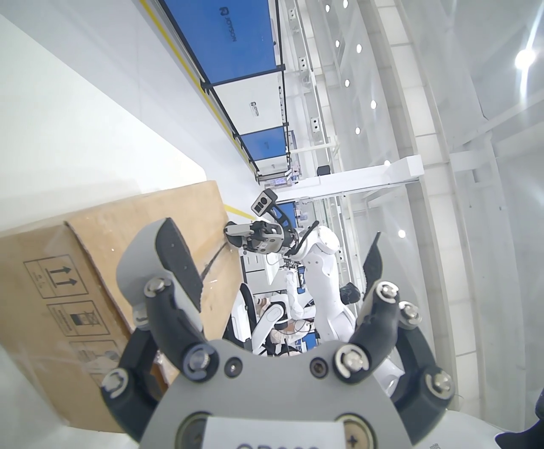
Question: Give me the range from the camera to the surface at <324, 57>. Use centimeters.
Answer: Roughly 597.9 centimeters

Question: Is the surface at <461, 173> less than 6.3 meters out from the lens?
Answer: Yes

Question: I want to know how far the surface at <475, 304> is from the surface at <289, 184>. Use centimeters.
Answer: Roughly 525.2 centimeters

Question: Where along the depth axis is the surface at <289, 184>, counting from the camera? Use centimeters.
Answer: Roughly 605.6 centimeters

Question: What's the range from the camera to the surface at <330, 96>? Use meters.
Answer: Roughly 6.122 meters

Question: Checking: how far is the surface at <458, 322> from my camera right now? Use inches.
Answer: Roughly 164.3 inches

